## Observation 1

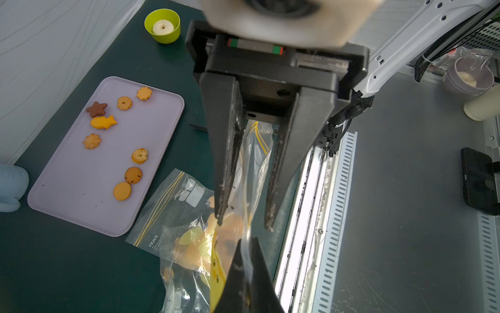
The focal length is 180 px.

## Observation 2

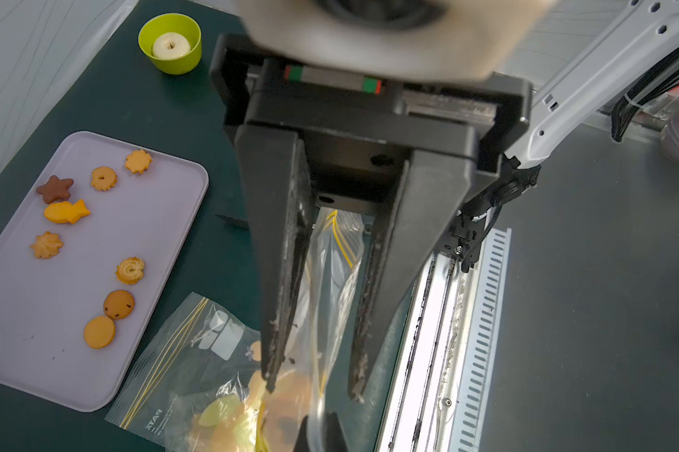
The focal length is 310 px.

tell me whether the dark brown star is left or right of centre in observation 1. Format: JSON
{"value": "left"}
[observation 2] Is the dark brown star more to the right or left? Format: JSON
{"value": "left"}
